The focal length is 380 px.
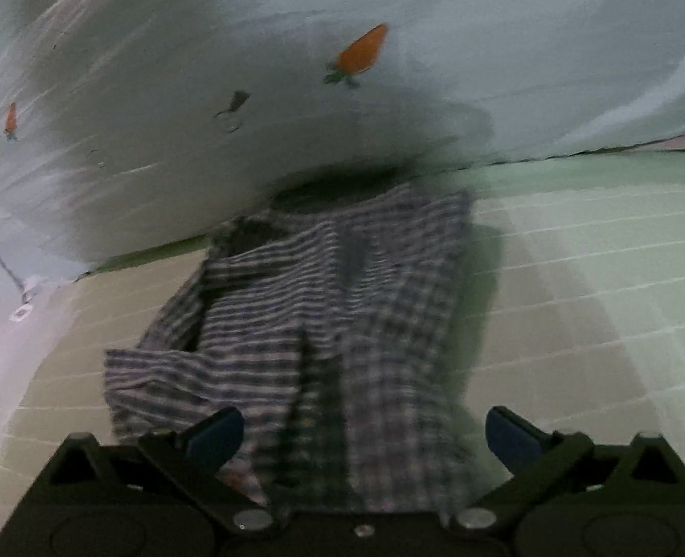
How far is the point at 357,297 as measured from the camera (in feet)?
0.81

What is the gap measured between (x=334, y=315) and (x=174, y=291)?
0.27 metres

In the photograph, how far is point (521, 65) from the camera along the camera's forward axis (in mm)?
296

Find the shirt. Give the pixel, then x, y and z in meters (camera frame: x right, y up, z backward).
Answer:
[319,329], at (-0.015, -0.031, -0.232)

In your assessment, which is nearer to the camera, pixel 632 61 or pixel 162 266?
pixel 632 61

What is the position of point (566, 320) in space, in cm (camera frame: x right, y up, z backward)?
(15.3, -2.6, -22.6)

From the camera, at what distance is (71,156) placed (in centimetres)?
38.0

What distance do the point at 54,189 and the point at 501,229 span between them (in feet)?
1.90

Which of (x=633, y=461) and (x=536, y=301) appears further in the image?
(x=536, y=301)

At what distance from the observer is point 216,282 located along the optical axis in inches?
11.78

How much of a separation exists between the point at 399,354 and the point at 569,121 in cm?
34.7

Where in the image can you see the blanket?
(410, 64)

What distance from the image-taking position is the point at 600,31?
0.25 metres

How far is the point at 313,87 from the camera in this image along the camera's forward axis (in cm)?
32.2

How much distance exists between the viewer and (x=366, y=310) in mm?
233

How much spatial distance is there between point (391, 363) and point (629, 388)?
149 mm

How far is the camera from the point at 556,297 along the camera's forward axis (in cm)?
24.3

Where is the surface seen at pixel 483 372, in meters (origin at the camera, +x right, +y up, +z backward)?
(0.087, -0.057, -0.218)
